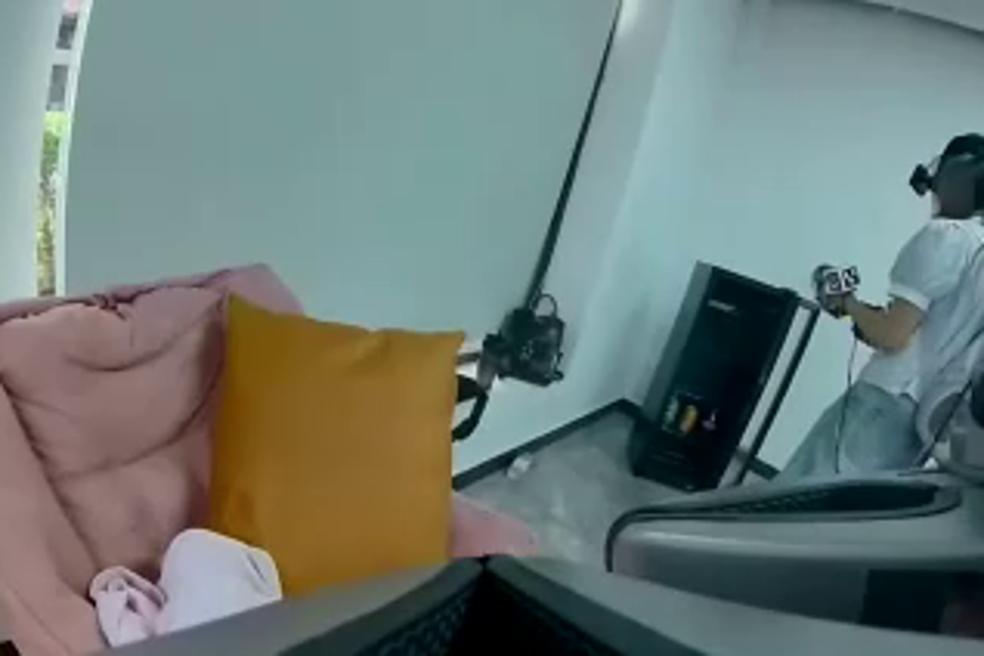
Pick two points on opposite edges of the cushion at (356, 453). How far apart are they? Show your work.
Real span ≈ 34.7 cm
Opposite edges: (213, 440), (450, 463)
Span in pixels = √((450 − 213)² + (463 − 440)²) = 238 px
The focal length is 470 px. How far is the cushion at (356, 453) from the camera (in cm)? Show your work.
Depth = focal length × real span / span in pixels = 470 × 34.7 / 238 = 68.5 cm
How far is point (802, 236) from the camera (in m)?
2.082
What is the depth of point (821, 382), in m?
2.111
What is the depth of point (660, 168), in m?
1.886
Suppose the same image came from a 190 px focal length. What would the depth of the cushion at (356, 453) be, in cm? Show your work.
Depth = focal length × real span / span in pixels = 190 × 34.7 / 238 = 27.7 cm
